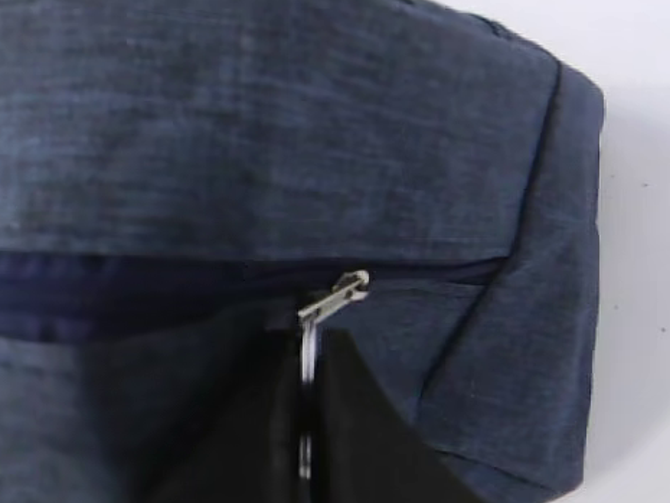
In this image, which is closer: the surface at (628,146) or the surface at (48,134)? surface at (48,134)
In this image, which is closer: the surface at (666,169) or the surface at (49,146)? surface at (49,146)
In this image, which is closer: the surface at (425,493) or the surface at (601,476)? surface at (425,493)
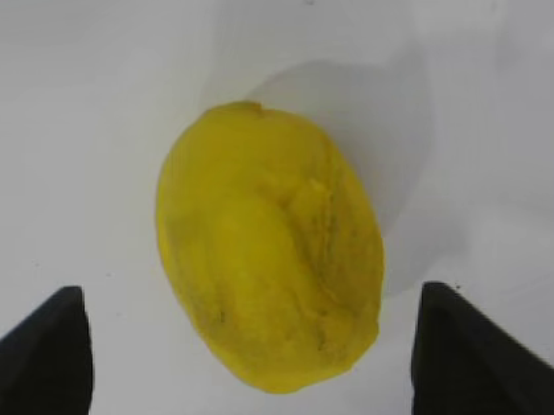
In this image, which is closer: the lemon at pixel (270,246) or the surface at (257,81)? lemon at pixel (270,246)
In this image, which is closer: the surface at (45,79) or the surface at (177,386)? surface at (45,79)
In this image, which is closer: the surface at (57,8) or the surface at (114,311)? surface at (57,8)
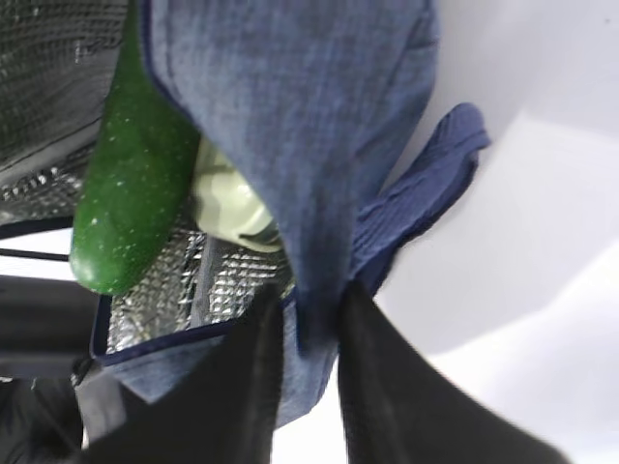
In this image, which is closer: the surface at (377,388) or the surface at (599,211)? surface at (377,388)
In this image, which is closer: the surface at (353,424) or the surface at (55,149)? surface at (353,424)
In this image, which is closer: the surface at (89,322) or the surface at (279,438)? surface at (279,438)
